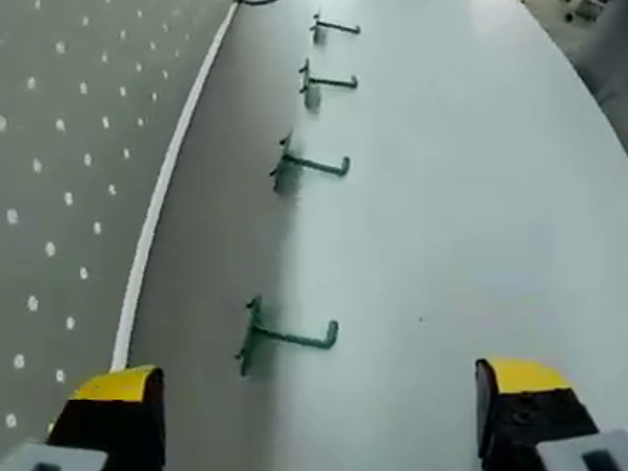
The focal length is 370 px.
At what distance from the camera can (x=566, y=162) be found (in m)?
0.214

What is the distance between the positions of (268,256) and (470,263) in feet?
0.370

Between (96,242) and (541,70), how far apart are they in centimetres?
37.0

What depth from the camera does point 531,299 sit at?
0.571 ft

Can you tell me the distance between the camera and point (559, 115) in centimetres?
23.6

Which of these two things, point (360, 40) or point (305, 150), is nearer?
point (305, 150)

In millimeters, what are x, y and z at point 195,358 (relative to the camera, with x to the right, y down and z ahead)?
(-62, 67, 181)

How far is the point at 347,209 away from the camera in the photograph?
0.216 m

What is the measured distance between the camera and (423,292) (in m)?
0.186

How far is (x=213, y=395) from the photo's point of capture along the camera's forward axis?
17.1cm

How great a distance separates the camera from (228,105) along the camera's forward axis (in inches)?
10.86

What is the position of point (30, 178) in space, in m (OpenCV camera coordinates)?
(-0.118, -0.020, 0.118)

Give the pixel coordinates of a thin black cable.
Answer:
(258,2)

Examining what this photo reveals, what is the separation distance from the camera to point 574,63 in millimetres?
265

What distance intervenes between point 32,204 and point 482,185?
0.798 ft

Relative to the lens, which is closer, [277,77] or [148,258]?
[148,258]

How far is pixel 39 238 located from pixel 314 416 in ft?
0.484

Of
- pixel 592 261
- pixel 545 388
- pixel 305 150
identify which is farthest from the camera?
pixel 305 150

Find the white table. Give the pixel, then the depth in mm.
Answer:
(487,209), 204 mm
